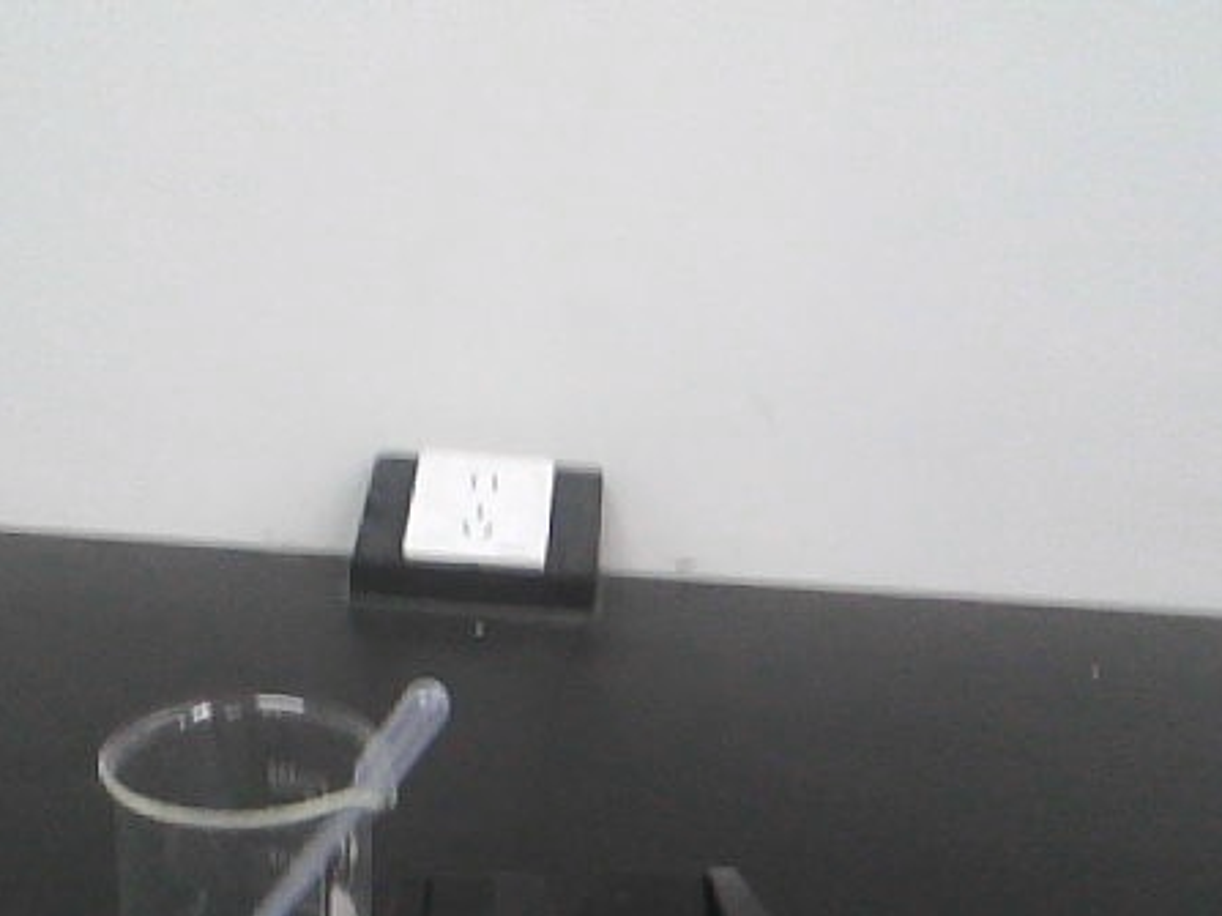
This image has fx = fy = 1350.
**Question:** Give your best guess for how wide the wall socket is. Give it in inches.
**Answer:** 3.4 inches.

**Question:** If I'm looking through this camera, how far away is the wall socket in inches?
**Answer:** 32.0 inches.

